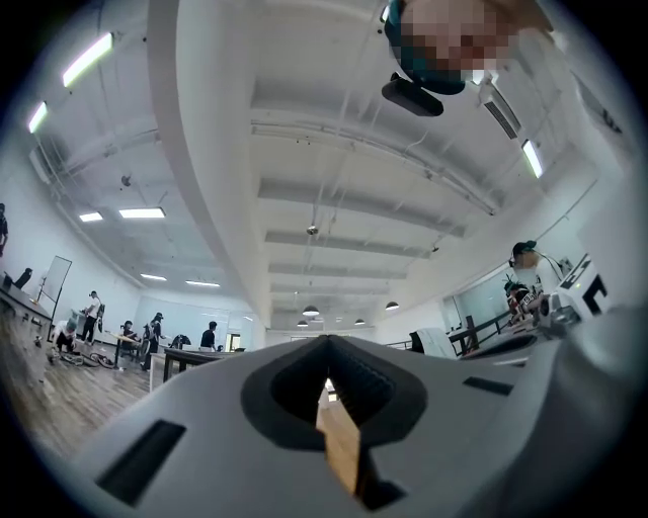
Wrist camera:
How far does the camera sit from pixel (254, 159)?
199.4 centimeters.
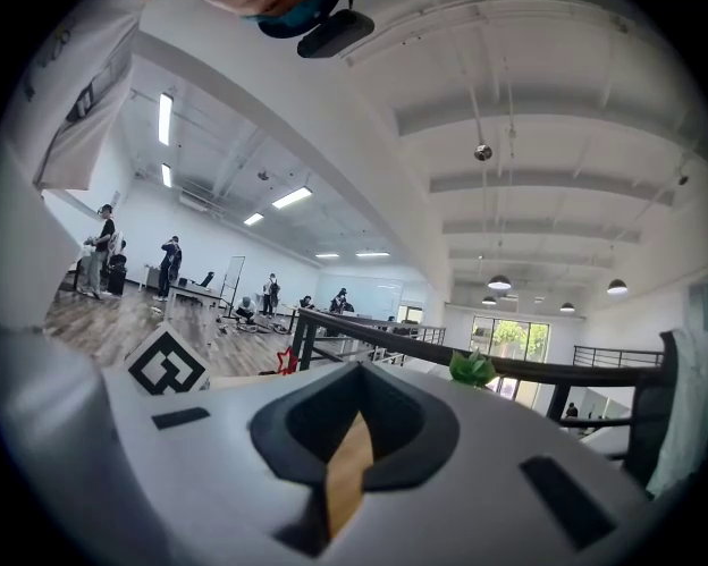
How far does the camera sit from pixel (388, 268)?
561.0 centimeters.
